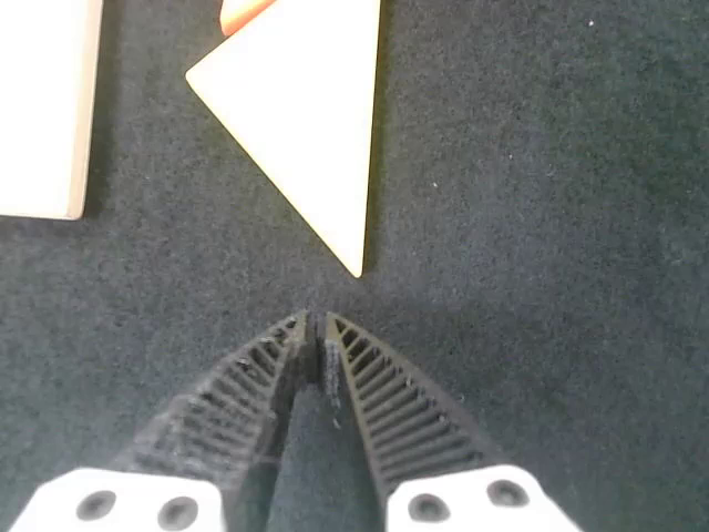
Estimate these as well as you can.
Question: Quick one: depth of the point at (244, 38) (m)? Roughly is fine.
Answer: 0.14 m

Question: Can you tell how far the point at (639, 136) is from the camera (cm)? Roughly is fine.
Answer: 14 cm

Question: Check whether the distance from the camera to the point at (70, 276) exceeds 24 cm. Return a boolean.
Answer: False

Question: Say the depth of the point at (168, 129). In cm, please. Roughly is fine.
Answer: 14 cm

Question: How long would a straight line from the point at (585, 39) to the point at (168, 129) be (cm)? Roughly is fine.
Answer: 12 cm

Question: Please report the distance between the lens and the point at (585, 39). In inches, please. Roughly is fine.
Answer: 6 in

